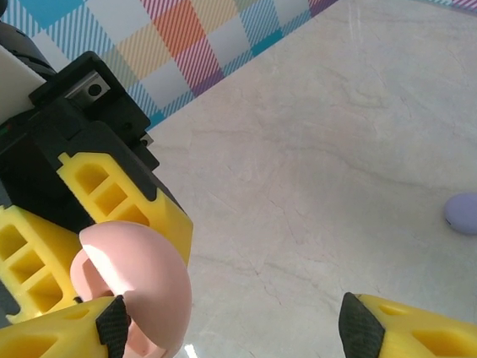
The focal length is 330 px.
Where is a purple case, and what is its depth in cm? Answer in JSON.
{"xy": [469, 213], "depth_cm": 37.2}
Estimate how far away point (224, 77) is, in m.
0.803
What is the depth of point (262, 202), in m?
0.505
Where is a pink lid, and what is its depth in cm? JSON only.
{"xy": [139, 297], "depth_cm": 9.3}
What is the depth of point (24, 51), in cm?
17.5
